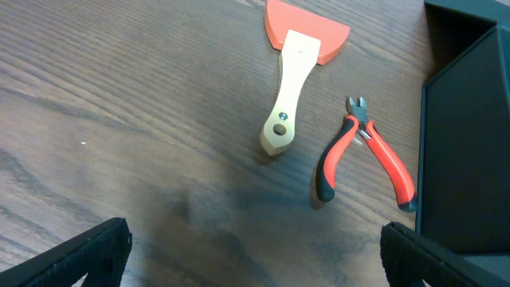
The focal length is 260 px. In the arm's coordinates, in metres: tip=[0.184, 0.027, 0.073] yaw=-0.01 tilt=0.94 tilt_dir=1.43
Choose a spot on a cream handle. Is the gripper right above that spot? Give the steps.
Cream handle: pixel (301, 46)
Spot straight below the gripper: (231, 253)
Gap right in the picture ≈ 0.053 m
Gap up in the picture ≈ 0.180 m
Picture right, in the arm's axes = (cos(yaw), sin(yaw)) = (cos(-0.01), sin(-0.01)) = (1.000, -0.010)
Picture up, in the arm's axes = (-sin(yaw), cos(yaw)) = (0.010, 1.000)
Move = gap right * picture right + gap up * picture up = 0.053 * (1.000, -0.010) + 0.180 * (0.010, 1.000) = (0.055, 0.179) m
Target = tip + move = (0.184, 0.027) + (0.055, 0.179) = (0.239, 0.206) m
Length of the move = sqrt(0.055^2 + 0.179^2) = 0.187 m
Lined up (within 0.02 m)? 0.187 >= 0.02, so no
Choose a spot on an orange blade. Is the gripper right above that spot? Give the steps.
Orange blade: pixel (288, 18)
Spot straight below the gripper: (231, 253)
Gap right in the picture ≈ 0.044 m
Gap up in the picture ≈ 0.223 m
Picture right, in the arm's axes = (cos(yaw), sin(yaw)) = (cos(-0.01), sin(-0.01)) = (1.000, -0.010)
Picture up, in the arm's axes = (-sin(yaw), cos(yaw)) = (0.010, 1.000)
Move = gap right * picture right + gap up * picture up = 0.044 * (1.000, -0.010) + 0.223 * (0.010, 1.000) = (0.046, 0.223) m
Target = tip + move = (0.184, 0.027) + (0.046, 0.223) = (0.230, 0.250) m
Length of the move = sqrt(0.046^2 + 0.223^2) = 0.228 m
Lined up (within 0.02 m)? 0.228 >= 0.02, so no
